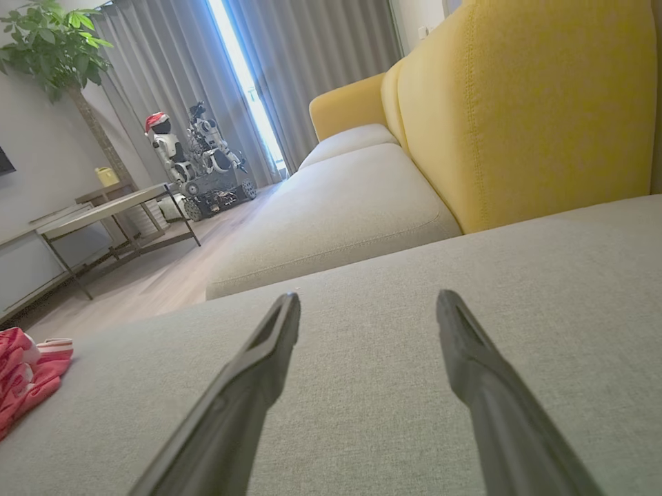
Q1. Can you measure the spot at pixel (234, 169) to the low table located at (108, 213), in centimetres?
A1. 154.7 centimetres

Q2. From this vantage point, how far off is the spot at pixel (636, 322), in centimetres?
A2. 22.1 centimetres

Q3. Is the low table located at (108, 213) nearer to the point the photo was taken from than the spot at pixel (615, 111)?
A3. no

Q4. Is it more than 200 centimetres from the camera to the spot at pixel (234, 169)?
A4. yes

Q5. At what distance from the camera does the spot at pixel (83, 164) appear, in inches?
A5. 126.0 inches

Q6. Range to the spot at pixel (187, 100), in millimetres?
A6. 3770 millimetres

